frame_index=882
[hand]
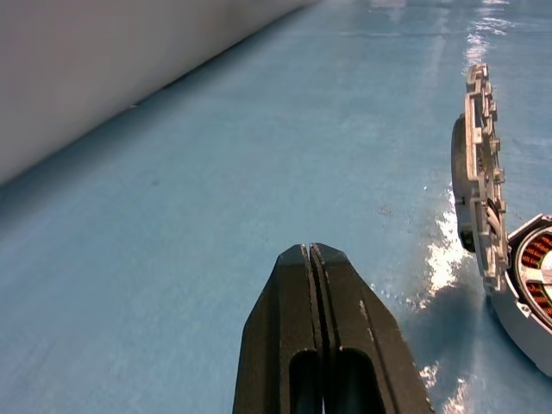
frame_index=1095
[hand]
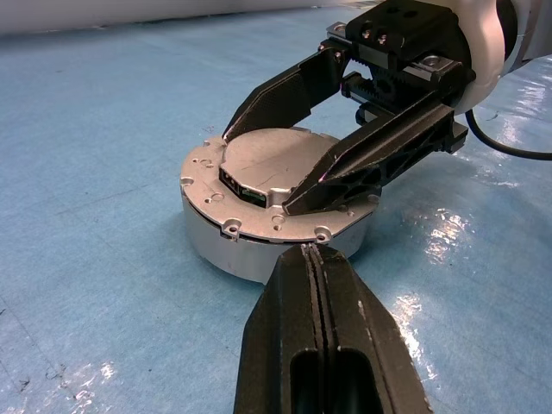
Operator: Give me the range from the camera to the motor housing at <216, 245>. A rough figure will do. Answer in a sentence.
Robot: Along the camera's viewing axis, the motor housing at <216, 245> is 138 mm out.
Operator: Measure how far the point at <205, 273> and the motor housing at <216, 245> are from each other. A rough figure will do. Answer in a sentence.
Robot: Taking depth into account, the point at <205, 273> and the motor housing at <216, 245> are 26 mm apart.
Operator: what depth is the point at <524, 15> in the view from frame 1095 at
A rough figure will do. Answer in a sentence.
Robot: In camera coordinates, the point at <524, 15> in the view from frame 1095 has a depth of 141 mm.
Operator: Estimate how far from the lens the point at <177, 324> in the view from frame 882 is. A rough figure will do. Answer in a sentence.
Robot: The distance between the lens and the point at <177, 324> in the view from frame 882 is 203 mm.
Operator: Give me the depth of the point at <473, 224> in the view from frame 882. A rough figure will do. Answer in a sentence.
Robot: The photo places the point at <473, 224> in the view from frame 882 at a depth of 140 mm.
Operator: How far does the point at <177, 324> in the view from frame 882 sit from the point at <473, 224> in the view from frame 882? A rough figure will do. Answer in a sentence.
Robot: Measured point to point, the point at <473, 224> in the view from frame 882 and the point at <177, 324> in the view from frame 882 are 167 mm apart.
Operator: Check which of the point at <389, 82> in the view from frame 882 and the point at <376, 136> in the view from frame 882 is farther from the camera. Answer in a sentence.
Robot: Of the point at <389, 82> in the view from frame 882 and the point at <376, 136> in the view from frame 882, the camera is farther from the point at <389, 82> in the view from frame 882.
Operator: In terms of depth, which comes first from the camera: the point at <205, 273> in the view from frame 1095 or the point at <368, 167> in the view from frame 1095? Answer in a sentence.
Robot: In the comparison between the point at <205, 273> in the view from frame 1095 and the point at <368, 167> in the view from frame 1095, the closer to the camera is the point at <368, 167> in the view from frame 1095.
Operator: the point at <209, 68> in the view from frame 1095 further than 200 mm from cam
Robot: Yes
